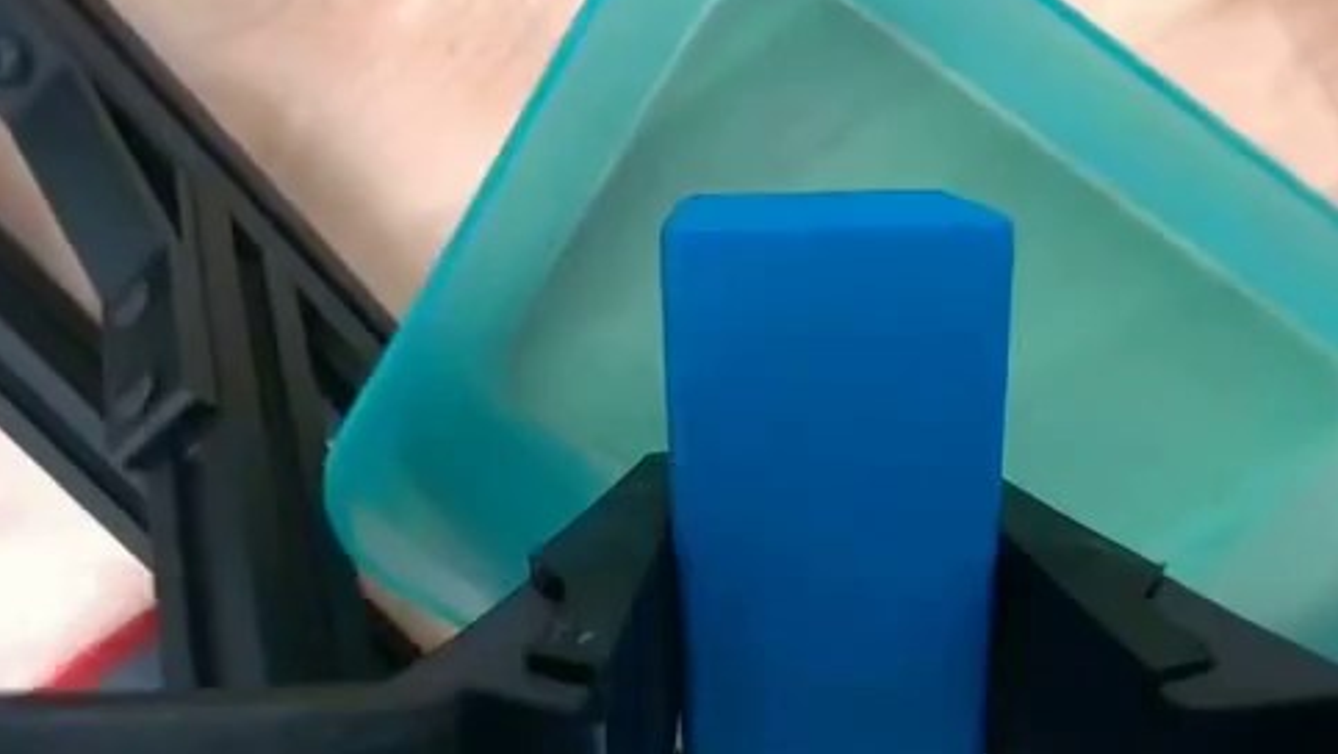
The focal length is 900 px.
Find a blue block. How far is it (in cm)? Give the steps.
Position in the image: (835, 289)
Edges: (675, 515), (999, 510)
Size in pixels = √((999 - 675)² + (515 - 510)²) = 324 px
Physical size ≈ 3.0 cm
Distance from the camera = focal length × physical size / size in pixels = 900 × 3.0 / 324 = 8.3 cm
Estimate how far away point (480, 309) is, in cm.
19.1
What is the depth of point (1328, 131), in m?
0.181
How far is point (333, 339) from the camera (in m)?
0.181
